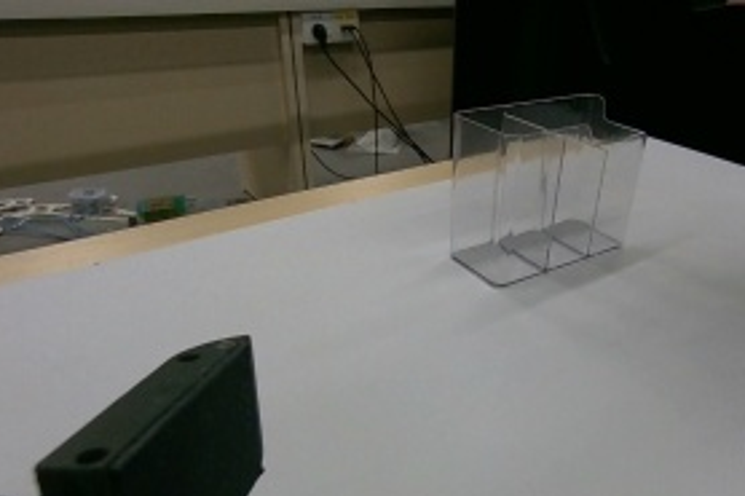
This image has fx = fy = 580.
The organizer near <545, 159> measures 12.8 cm across.
